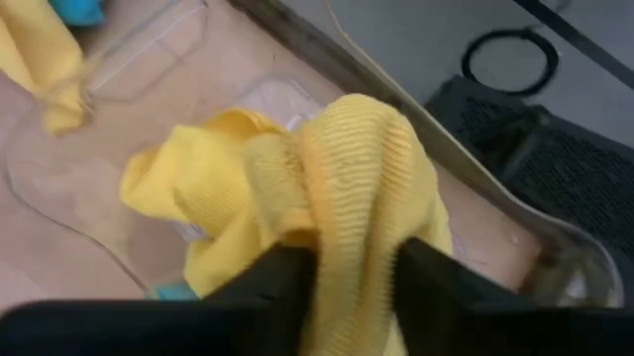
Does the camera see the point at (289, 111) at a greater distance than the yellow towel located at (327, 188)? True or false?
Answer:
True.
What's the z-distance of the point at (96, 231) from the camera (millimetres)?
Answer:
Approximately 231 mm.
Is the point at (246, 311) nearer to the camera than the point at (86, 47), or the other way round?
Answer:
The point at (246, 311).
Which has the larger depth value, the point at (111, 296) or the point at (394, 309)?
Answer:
The point at (111, 296).
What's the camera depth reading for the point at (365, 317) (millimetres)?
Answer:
Approximately 89 mm.
